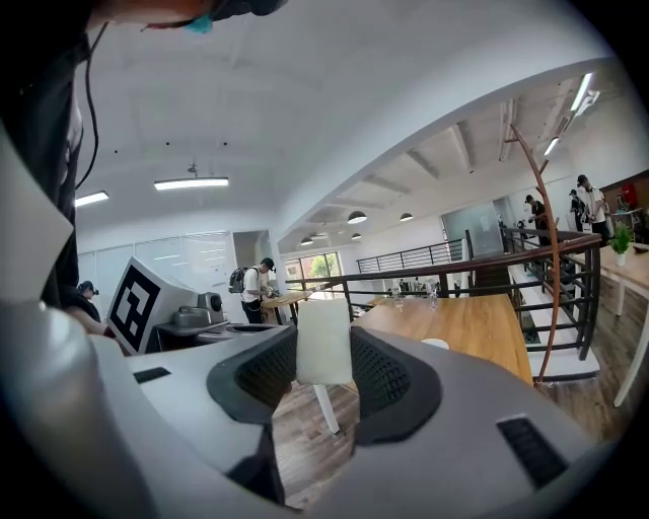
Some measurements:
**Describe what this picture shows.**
A wide-angle view from a gripper shows a bright, white-walled indoor space with wooden tables, a dark railing and several people standing around.

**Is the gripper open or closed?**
It looks open.

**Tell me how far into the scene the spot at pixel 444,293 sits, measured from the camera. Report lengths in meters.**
roughly 1.0 m

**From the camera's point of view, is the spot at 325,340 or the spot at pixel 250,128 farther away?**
the spot at pixel 250,128

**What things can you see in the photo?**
Wooden tables, a railing, clear bottles, a potted plant, ceiling lights, a black and white patterned panel and several people.

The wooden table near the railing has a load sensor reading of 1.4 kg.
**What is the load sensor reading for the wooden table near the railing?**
1.4 kg

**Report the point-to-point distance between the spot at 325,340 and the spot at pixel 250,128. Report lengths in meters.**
roughly 3.1 m

